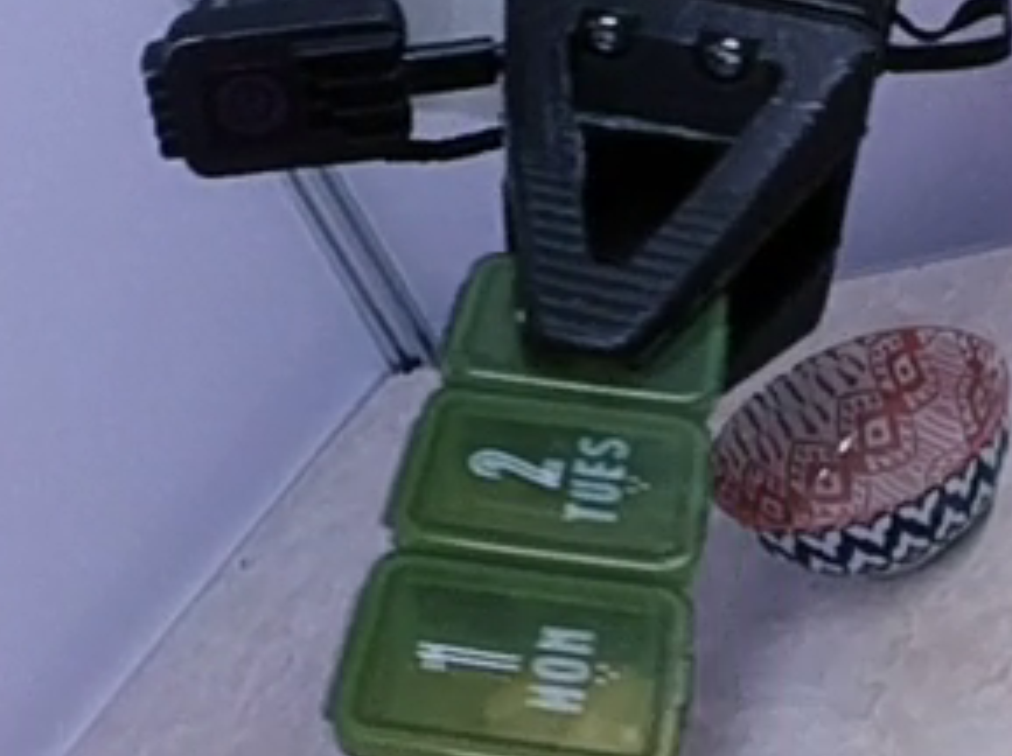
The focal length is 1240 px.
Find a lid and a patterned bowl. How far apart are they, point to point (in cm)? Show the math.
Lid: at (481, 670), depth ≈ 13.9 cm
Patterned bowl: at (863, 467), depth ≈ 49.2 cm
Difference across the image ≈ 9.5 cm
Depth difference = 49.2 - 13.9 = 35.3 cm
Distance = √(difference across the image² + depth difference²) = √(9.5² + 35.3²) = 36.6 cm
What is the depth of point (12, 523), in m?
0.643
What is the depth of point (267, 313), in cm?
84.0
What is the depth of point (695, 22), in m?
0.206
